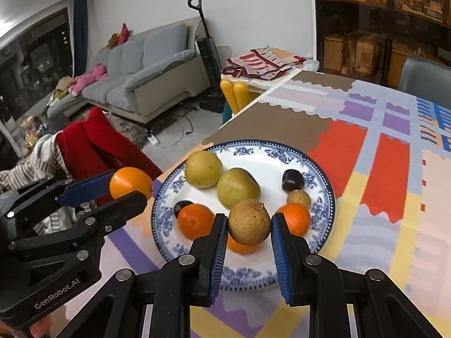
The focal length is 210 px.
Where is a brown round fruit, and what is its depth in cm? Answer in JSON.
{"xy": [248, 221], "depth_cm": 11.1}
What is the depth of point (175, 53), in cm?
182.0
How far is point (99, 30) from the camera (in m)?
2.818
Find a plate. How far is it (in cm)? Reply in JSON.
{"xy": [270, 151], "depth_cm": 30.6}
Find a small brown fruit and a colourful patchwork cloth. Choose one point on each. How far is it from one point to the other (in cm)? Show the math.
Small brown fruit: at (298, 197), depth: about 22.1 cm
Colourful patchwork cloth: at (418, 200), depth: about 21.7 cm
Difference in the image plane: about 17.5 cm
Depth difference = 22.1 - 21.7 = 0.4 cm
Total distance = sqrt(difference in the image plane^2 + depth difference^2) = sqrt(17.5^2 + 0.4^2) = 17.5 cm
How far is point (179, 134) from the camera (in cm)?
176.8
